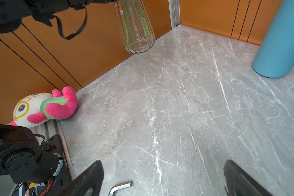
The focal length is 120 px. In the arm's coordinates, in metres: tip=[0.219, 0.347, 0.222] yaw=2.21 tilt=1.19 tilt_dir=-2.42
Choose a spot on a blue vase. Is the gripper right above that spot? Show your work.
Blue vase: pixel (287, 38)
Where the gripper would land: (181, 192)
Error right in the picture: about 0.291 m
Error up in the picture: about 0.266 m
Picture right, in the arm's axes = (cos(yaw), sin(yaw)) = (cos(2.21), sin(2.21)) = (-0.597, 0.803)
Picture up, in the arm's axes = (-sin(yaw), cos(yaw)) = (-0.803, -0.597)
Move = error right * picture right + error up * picture up = 0.291 * (-0.597, 0.803) + 0.266 * (-0.803, -0.597) = (-0.387, 0.075) m
Target = tip + move = (0.219, 0.347) + (-0.387, 0.075) = (-0.168, 0.422) m
Distance to move = sqrt((-0.387)^2 + 0.075^2) = 0.394 m
Lined up (within 0.02 m)? 0.394 >= 0.02, so no
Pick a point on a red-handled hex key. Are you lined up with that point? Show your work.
Red-handled hex key: pixel (112, 191)
Where the gripper would land: (181, 192)
Error right in the picture: about -0.148 m
Error up in the picture: about 0.004 m
Picture right, in the arm's axes = (cos(yaw), sin(yaw)) = (cos(2.21), sin(2.21)) = (-0.597, 0.803)
Picture up, in the arm's axes = (-sin(yaw), cos(yaw)) = (-0.803, -0.597)
Move = error right * picture right + error up * picture up = -0.148 * (-0.597, 0.803) + 0.004 * (-0.803, -0.597) = (0.085, -0.121) m
Target = tip + move = (0.219, 0.347) + (0.085, -0.121) = (0.304, 0.226) m
Distance to move = sqrt(0.085^2 + (-0.121)^2) = 0.148 m
Lined up (within 0.02 m)? 0.148 >= 0.02, so no
